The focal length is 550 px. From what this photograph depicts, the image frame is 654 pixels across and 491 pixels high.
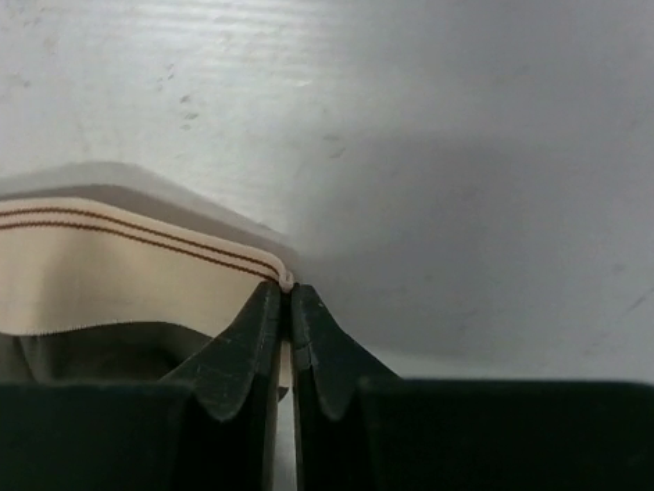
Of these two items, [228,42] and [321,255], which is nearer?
[228,42]

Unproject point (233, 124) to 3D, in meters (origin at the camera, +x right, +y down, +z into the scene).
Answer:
(-0.024, -0.031, 0.137)

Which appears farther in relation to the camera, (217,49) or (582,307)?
(582,307)

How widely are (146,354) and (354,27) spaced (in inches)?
4.51

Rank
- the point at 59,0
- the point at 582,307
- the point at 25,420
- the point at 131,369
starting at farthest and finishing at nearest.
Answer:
the point at 131,369, the point at 582,307, the point at 59,0, the point at 25,420

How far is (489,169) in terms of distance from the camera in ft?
0.450

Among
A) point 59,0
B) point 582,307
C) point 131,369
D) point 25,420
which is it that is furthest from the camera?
point 131,369

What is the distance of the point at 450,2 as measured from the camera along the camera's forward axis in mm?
123

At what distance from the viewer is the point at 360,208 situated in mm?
143

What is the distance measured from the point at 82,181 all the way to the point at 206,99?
4.3cm

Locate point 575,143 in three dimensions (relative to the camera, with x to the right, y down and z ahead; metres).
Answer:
(0.059, -0.024, 0.133)

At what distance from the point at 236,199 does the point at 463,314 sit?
6.9 centimetres

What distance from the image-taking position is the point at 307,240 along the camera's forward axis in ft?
0.485

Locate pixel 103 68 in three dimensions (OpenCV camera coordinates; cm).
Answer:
(-5.7, -4.5, 13.3)

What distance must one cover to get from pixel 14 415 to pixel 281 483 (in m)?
0.173

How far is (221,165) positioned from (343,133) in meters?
0.033

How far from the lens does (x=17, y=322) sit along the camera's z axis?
163mm

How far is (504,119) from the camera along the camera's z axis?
132mm

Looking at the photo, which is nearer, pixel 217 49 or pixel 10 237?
pixel 217 49

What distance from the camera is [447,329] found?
155mm

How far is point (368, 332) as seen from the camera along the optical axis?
15.7cm

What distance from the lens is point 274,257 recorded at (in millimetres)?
148
